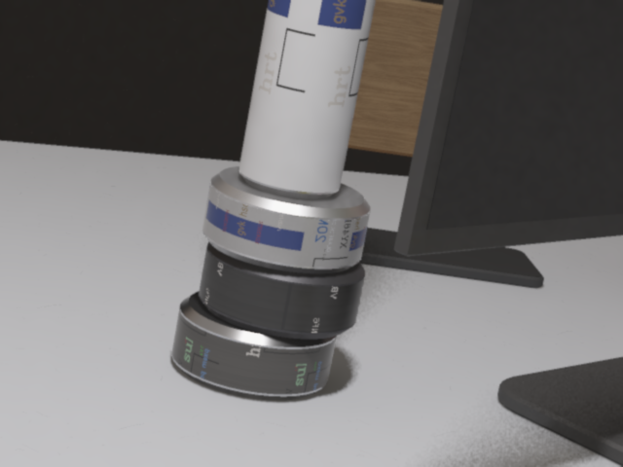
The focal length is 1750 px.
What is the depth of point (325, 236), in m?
0.884
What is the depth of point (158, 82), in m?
4.077
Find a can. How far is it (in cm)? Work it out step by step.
Location: (285, 226)
Endpoints: (206, 209), (365, 235)
Size in the image = √((365 − 206)² + (235 − 209)²) = 161 px
Physical size ≈ 8.3 cm
Depth = focal length × physical size / size in the image = 1750 × 8.3 / 161 = 90.2 cm
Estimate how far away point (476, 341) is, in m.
1.068
